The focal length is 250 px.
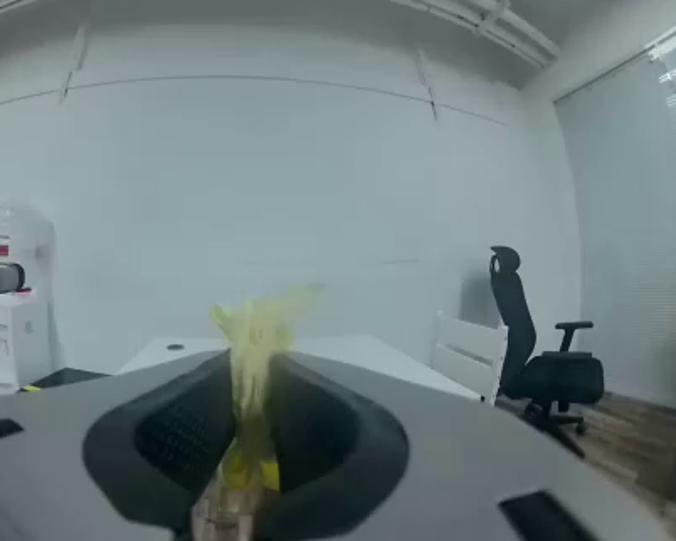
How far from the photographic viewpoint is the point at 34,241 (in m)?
0.69

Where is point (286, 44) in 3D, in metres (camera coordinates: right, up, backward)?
(-0.229, 1.409, -1.199)

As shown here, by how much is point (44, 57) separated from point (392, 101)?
8.066 ft

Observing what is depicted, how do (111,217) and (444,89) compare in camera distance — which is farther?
(444,89)

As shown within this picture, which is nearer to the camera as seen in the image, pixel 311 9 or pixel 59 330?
pixel 59 330

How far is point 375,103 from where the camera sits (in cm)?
140.7

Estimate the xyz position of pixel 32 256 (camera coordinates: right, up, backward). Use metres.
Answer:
(-1.487, -0.011, -0.688)

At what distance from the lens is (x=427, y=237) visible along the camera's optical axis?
1.55m

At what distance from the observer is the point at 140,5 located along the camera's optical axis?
0.80 meters

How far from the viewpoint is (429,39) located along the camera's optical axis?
5.221 feet

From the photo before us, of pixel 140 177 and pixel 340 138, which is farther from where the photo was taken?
pixel 340 138

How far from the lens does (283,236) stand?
124.9 centimetres

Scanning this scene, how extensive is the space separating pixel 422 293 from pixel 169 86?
6.251ft

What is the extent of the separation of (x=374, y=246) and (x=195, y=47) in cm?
161.1

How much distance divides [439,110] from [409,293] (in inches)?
49.10

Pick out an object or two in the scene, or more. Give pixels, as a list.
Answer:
- yellow cloth [256, 370]

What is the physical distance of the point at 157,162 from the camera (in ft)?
3.23

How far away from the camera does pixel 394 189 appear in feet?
4.78
